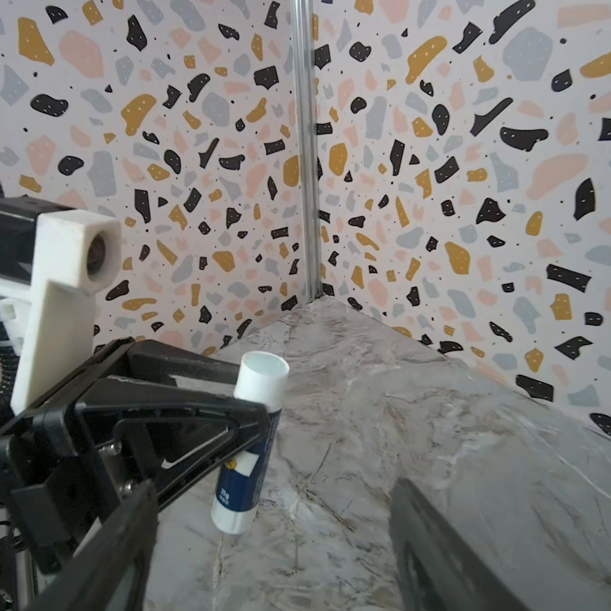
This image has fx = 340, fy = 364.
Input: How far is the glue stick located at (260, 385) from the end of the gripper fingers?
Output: about 7 cm
